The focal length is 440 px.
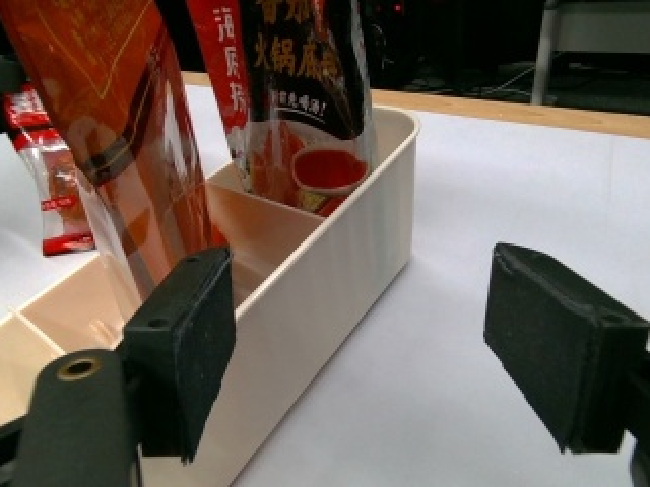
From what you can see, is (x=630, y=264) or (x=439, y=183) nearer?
(x=630, y=264)

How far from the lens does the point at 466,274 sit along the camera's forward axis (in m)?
0.267

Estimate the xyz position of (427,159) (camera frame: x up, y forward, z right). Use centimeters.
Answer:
(7.0, 36.7, 8.5)

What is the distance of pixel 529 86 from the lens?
6.072ft

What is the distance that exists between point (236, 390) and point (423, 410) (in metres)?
0.093

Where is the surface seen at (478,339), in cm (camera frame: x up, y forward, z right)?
(-5.1, 23.2, 8.1)

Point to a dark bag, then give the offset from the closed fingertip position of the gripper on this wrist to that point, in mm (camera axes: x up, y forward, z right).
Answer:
[303,78], offset (85, 97, -18)

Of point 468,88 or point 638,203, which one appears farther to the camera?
point 468,88

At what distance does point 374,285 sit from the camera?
243 mm

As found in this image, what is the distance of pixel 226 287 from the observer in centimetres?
9.2

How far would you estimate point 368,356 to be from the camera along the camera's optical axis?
0.234 meters

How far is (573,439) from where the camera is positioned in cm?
7.2

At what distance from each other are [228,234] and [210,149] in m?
0.182

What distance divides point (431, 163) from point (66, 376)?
334 millimetres

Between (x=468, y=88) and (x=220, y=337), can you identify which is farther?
(x=468, y=88)

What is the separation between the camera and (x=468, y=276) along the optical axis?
0.266 meters

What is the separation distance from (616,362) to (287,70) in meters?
0.192

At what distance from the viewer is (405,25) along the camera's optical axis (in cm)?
201.9
